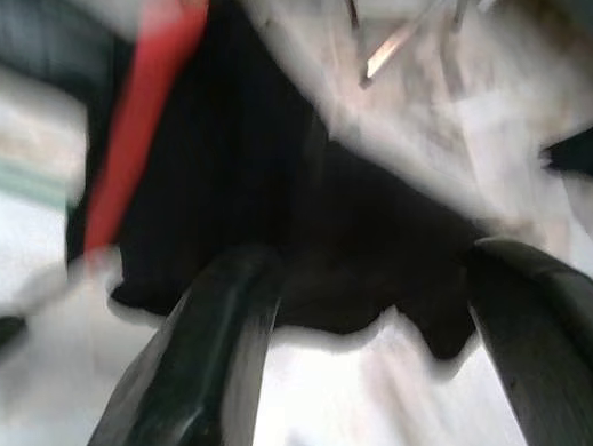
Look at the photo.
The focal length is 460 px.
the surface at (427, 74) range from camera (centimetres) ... 119.2
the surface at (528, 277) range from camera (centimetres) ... 7.5
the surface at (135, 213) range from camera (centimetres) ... 16.7
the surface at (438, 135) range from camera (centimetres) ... 112.6
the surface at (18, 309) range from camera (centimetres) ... 79.2
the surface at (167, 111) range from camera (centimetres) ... 14.8
